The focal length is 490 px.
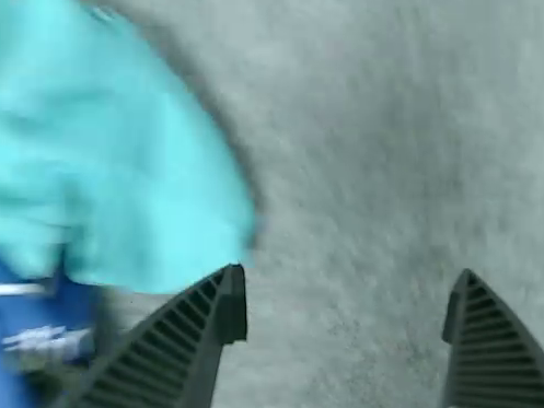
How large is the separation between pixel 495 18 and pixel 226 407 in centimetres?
25.1

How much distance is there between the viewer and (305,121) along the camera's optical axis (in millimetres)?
264

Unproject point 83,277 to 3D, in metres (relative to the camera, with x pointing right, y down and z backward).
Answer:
(-0.084, 0.033, -0.221)

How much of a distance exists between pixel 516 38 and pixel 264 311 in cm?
20.0

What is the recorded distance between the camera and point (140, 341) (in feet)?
0.326

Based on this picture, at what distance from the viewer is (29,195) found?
21.0 centimetres

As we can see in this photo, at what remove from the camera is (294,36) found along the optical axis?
0.874 feet

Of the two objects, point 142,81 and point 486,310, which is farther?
point 142,81

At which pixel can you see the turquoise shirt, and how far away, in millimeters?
(55,121), 210 millimeters

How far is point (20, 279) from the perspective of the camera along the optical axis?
0.215 m

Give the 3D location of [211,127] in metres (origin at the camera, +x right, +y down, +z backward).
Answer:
(-0.029, -0.037, -0.236)

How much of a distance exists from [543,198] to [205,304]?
0.725 feet

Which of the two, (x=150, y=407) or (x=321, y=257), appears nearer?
(x=150, y=407)

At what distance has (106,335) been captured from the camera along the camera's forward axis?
253mm

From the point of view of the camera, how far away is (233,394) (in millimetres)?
253

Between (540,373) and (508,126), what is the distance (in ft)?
0.682

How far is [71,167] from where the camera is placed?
0.707 feet

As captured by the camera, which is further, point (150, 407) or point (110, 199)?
point (110, 199)
